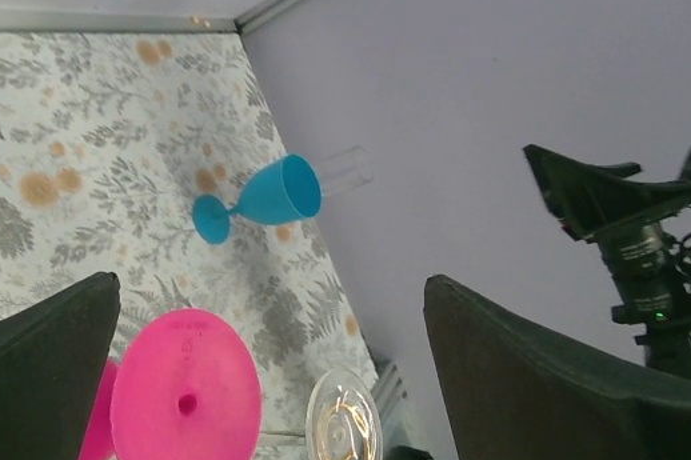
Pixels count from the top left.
the pink cup at (187,403) offset left or right (centimetres; positive means right):
-3.4
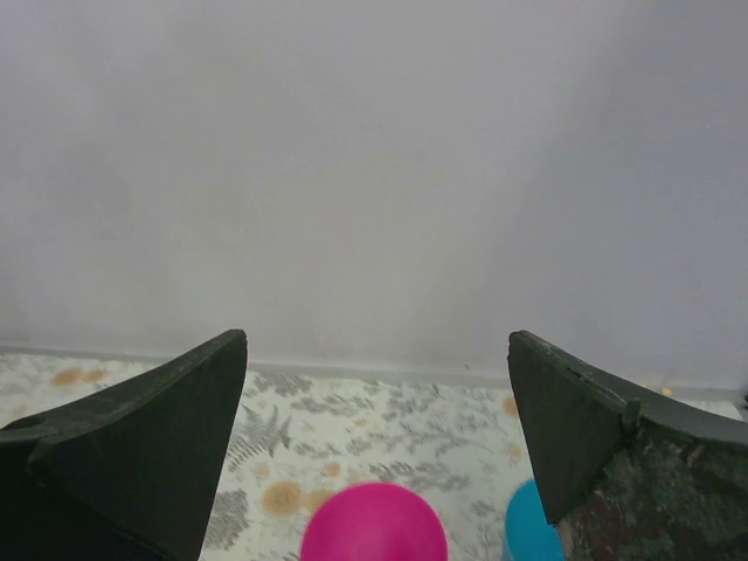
the pink cup at (372,520) offset left or right (centimetres; count right as positive):
-0.3
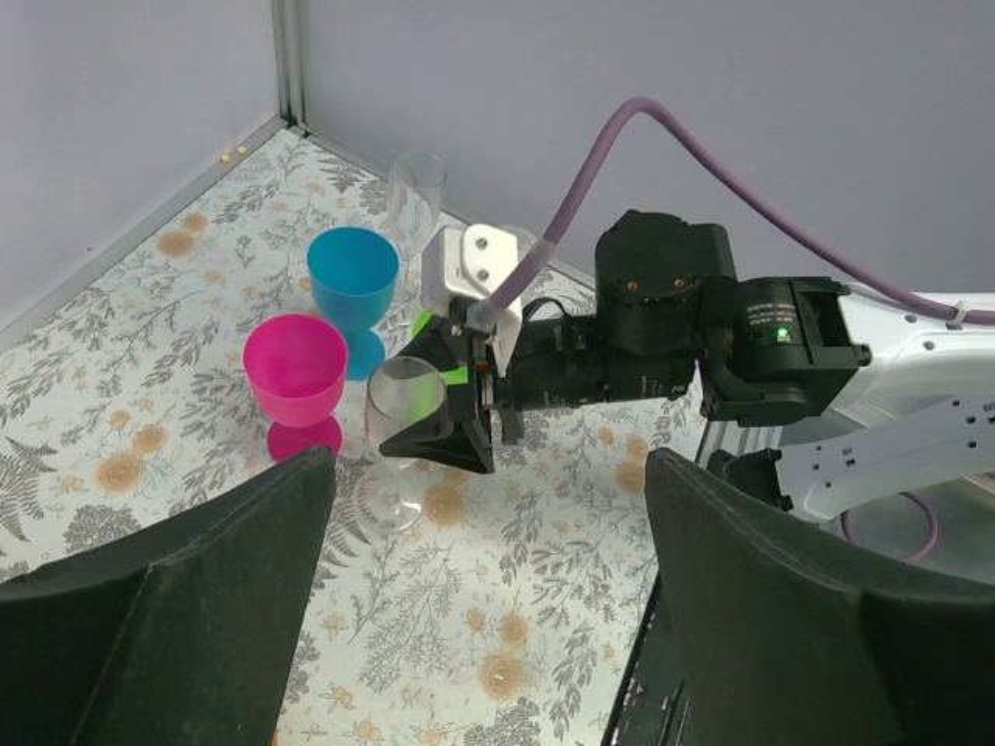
the pink cup at (296,356) offset left or right (centimetres; positive means right):
-18.4
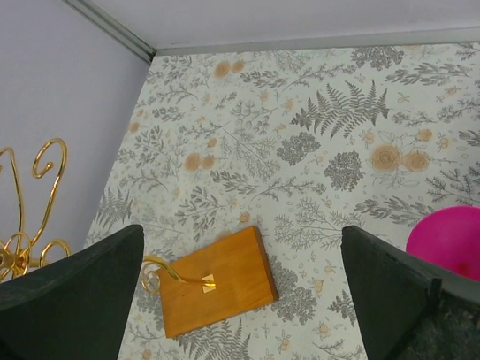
the pink cup at (468,241) offset left or right (centimetres; positive means right):
19.1
